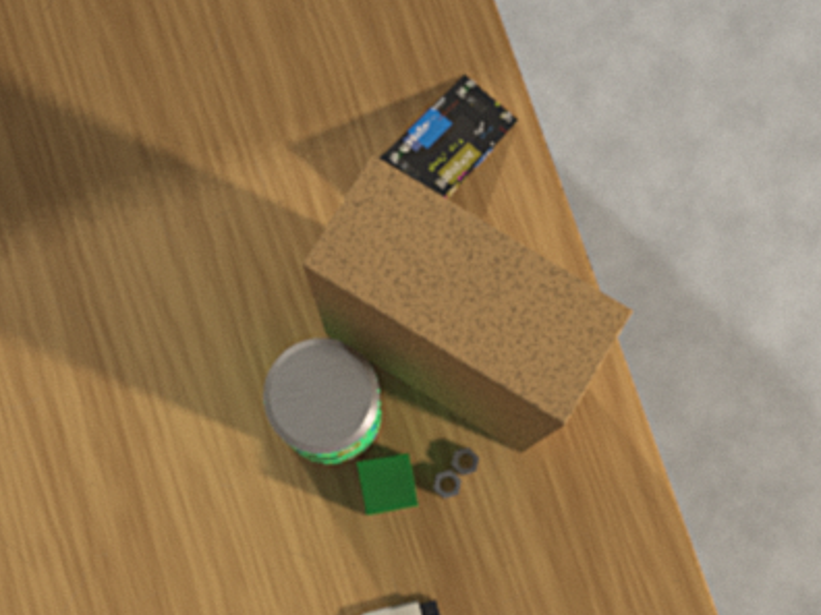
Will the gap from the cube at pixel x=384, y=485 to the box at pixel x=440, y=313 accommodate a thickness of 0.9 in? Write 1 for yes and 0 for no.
1
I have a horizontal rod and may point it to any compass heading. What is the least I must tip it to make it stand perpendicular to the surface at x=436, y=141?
about 76°
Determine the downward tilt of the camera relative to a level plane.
about 81°
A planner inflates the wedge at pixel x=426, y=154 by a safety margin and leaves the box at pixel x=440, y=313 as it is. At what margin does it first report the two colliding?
about 1.0 in
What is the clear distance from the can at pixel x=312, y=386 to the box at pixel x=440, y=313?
about 0.4 in
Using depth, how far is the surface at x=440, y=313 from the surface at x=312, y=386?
about 5.5 in
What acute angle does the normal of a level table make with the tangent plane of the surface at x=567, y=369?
about 90°
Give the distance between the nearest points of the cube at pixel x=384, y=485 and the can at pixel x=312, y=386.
about 0.2 in
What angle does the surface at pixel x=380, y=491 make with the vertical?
about 90°
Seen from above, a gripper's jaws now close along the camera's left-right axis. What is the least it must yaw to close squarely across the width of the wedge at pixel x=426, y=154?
about 38°
